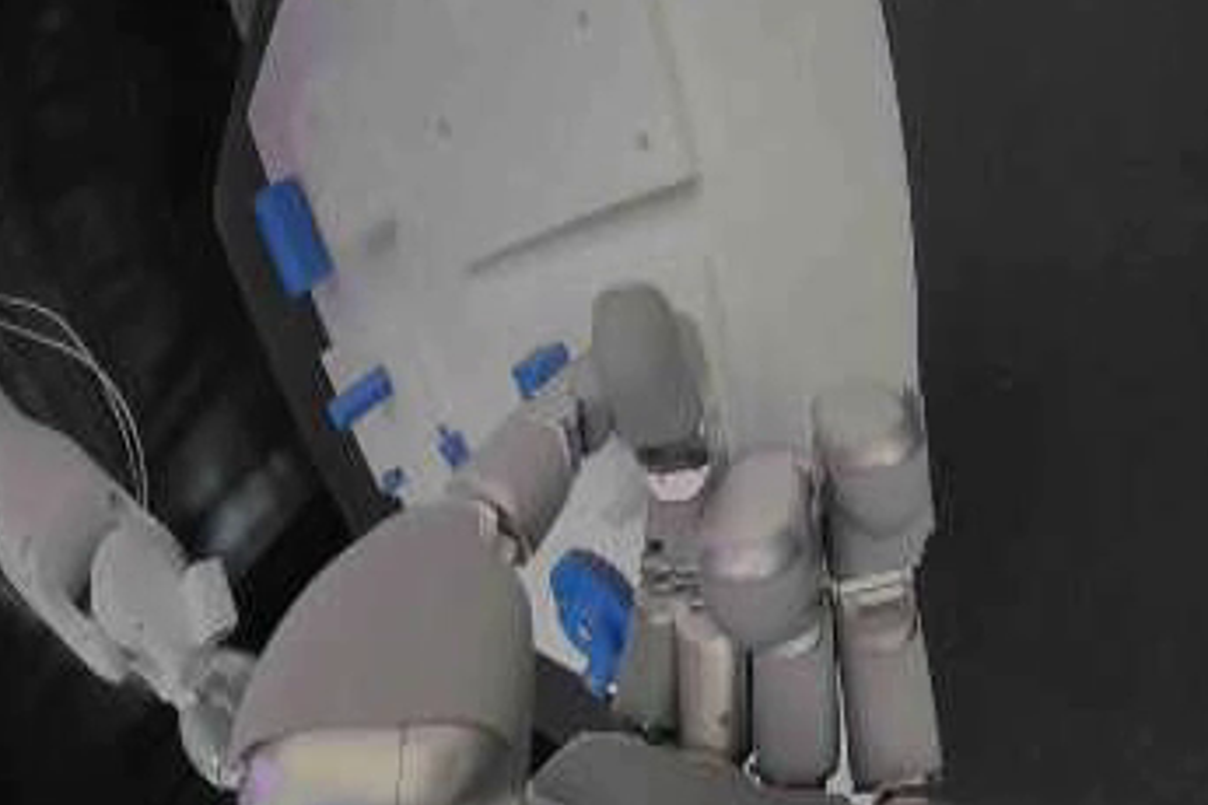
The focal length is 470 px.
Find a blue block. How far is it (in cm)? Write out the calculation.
Location: (292, 236)
Edge pixels: (271, 188), (314, 288)
Span in the image = √((314 - 271)² + (288 - 188)²) = 109 px
Real span ≈ 5.8 cm
Distance from the camera = focal length · real span / span in the image = 470 · 5.8 / 109 = 25.0 cm
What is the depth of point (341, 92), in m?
0.17
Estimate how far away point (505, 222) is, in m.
0.15
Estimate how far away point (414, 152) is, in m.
0.16
